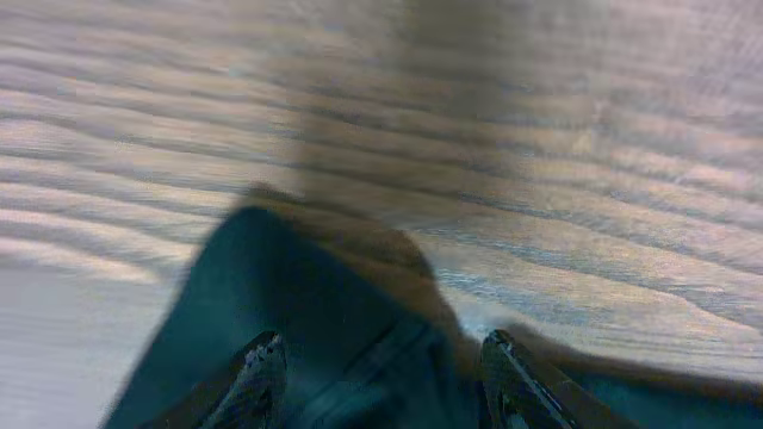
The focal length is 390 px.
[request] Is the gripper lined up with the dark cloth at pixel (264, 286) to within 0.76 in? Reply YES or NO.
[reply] NO
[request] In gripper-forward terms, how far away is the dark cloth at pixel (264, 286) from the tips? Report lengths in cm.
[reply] 4.1
